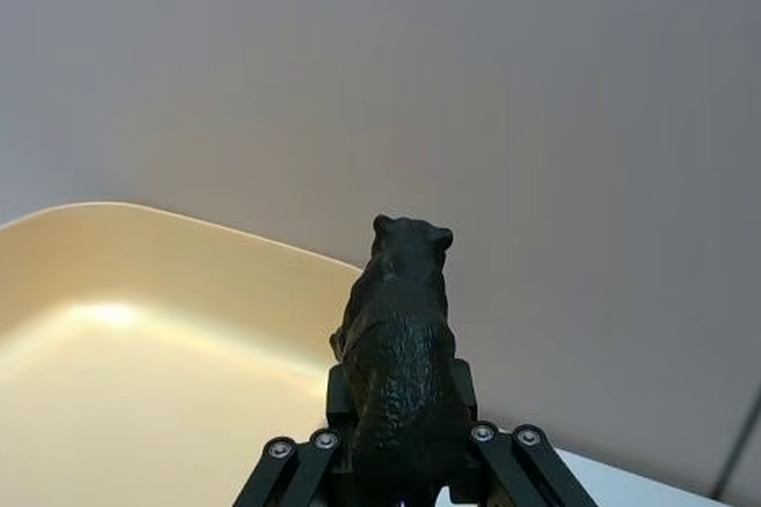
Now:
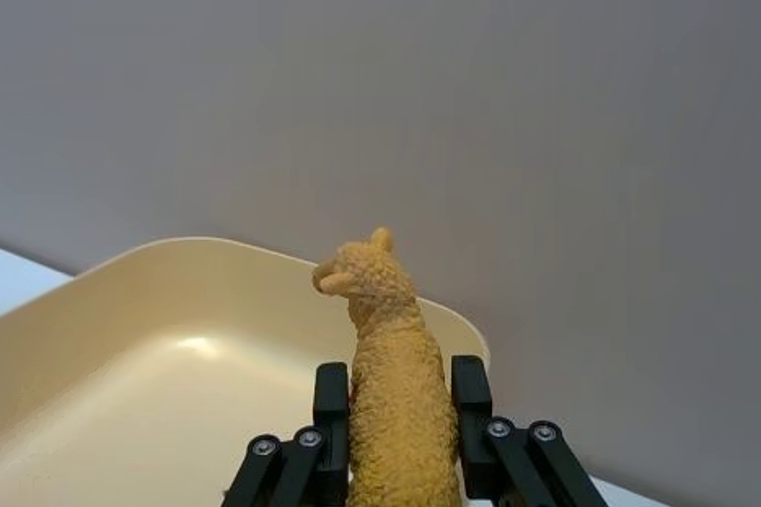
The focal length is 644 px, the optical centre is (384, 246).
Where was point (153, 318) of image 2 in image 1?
[63, 286]
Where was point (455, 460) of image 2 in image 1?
moved
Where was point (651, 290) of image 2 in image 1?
[548, 243]
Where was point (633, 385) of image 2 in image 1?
[535, 337]
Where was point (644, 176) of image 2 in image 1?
[539, 131]
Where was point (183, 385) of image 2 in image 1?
[94, 352]
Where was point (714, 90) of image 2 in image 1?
[599, 46]
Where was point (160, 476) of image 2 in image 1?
[67, 439]
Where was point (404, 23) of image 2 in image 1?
out of view
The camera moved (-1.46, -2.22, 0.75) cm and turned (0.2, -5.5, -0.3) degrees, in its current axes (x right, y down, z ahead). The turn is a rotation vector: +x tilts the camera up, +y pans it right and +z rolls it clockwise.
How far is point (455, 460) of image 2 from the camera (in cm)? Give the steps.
In image 1: it moved, so can't triangulate
Estimated depth ≈ 15.4 cm
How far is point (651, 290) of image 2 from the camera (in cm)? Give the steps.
In image 1: (548, 243)
Lens distortion: small
Corrected for the turn = (548, 243) rotated by (-0.2, 5.5, 0.3) degrees = (616, 246)
Shift in y = 246 − 290 = -44 px
Pixels from centre = 246 − 246 = 0 px
Depth = (focal length × move down − pixels from centre × move ahead) ÷ shift = (644 × (-2.22) − 0 × 0.75) ÷ (-44) = (-1429.68 − 0) ÷ (-44) = -1429.68 ÷ (-44) = 32.5 cm
